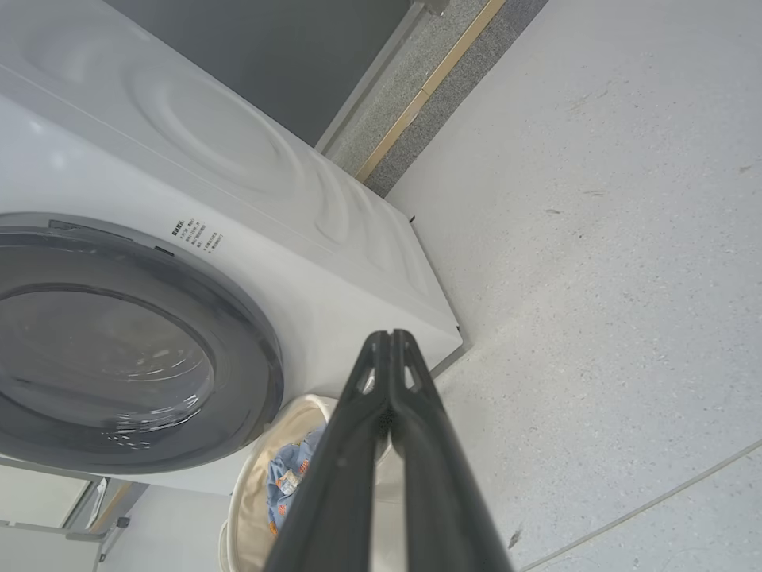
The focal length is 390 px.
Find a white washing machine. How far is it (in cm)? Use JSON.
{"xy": [150, 271], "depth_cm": 41.2}
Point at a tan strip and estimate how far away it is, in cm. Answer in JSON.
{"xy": [436, 78], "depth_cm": 98.3}
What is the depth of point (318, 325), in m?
0.554
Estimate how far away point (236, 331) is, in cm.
48.8
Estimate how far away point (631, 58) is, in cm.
66.3
